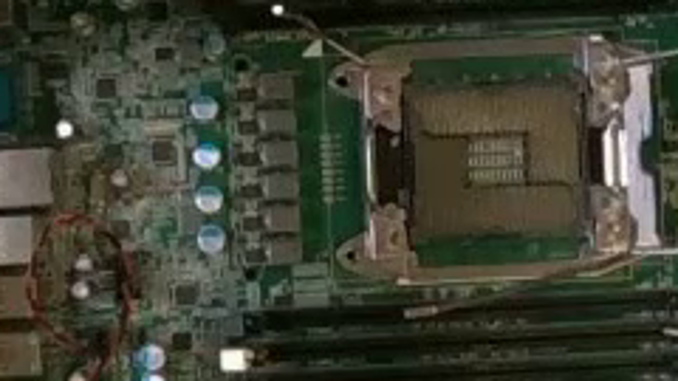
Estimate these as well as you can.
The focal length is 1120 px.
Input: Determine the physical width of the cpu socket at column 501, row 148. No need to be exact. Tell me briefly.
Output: Somewhere near 0.09 meters.
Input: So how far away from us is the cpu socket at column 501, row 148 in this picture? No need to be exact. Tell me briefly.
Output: Looks like 0.36 meters.
